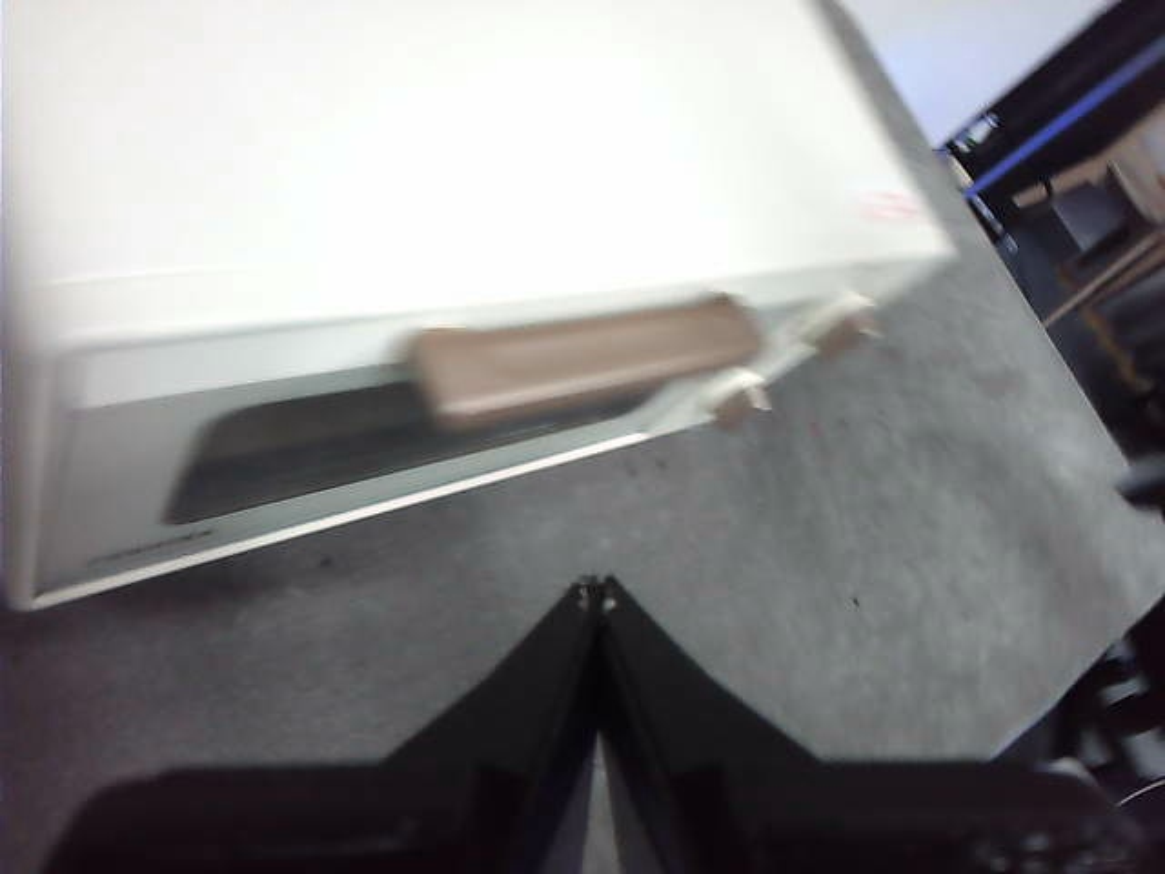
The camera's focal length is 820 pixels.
How wide does the beige handle measure?
2.5 cm
Guess how far the beige handle is from the lens.
20.9 cm
